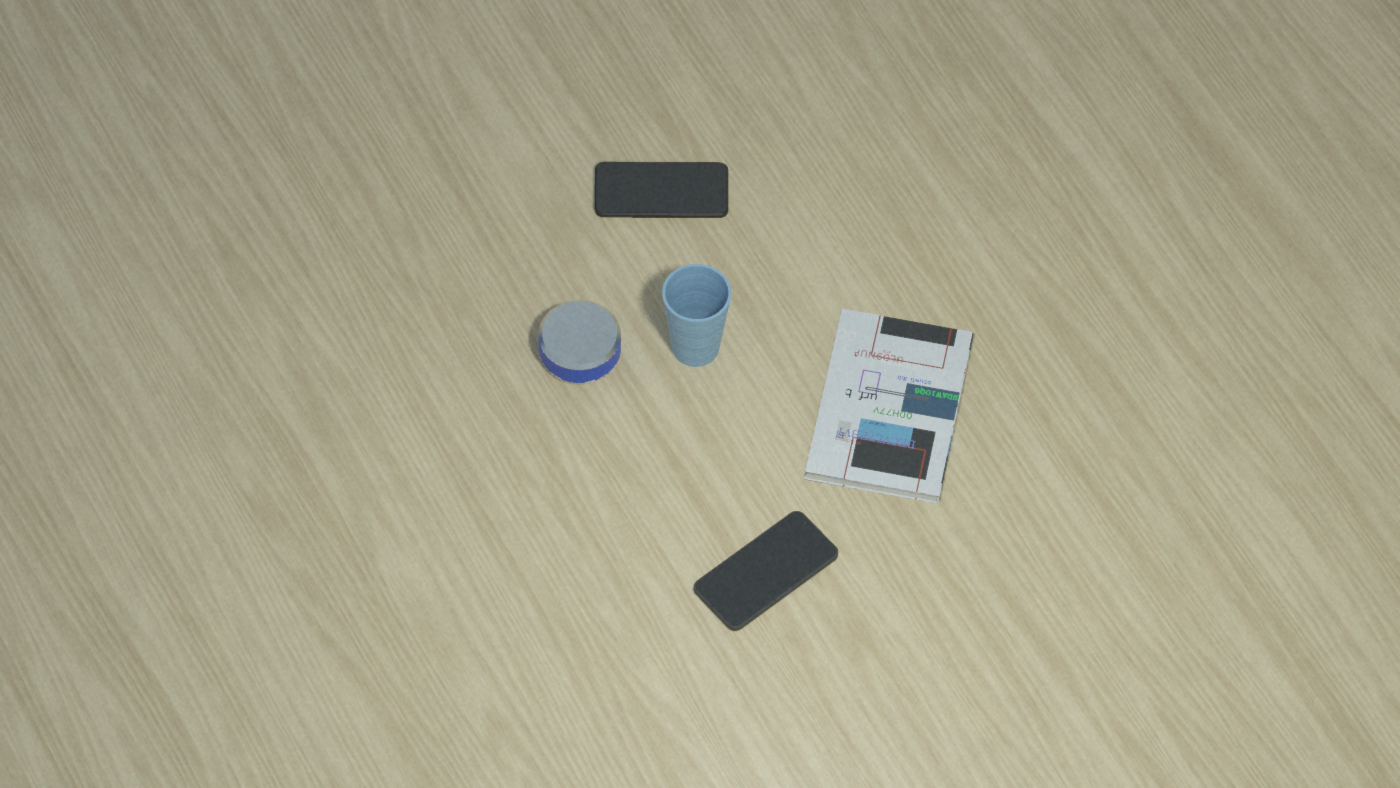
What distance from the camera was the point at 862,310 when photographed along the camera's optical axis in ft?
15.80

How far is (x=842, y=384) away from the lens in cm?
474.9

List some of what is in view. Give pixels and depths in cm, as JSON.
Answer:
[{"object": "can", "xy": [579, 341], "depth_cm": 475.0}, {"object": "cup", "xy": [696, 312], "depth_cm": 477.9}]

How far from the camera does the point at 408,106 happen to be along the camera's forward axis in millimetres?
4947

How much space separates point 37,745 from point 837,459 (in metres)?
0.85

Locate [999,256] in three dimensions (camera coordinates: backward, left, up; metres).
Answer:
(-4.854, -0.314, 0.144)

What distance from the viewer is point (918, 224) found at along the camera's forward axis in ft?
15.99

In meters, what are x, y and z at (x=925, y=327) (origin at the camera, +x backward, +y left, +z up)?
(-4.787, -0.233, 0.069)

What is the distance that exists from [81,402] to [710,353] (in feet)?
2.12

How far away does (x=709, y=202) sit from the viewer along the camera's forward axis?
15.997ft

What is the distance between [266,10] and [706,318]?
668 mm

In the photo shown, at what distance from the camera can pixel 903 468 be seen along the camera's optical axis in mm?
4696

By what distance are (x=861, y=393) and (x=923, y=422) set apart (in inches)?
2.81

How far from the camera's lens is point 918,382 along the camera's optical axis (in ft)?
15.59

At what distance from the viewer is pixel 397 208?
4.88 m
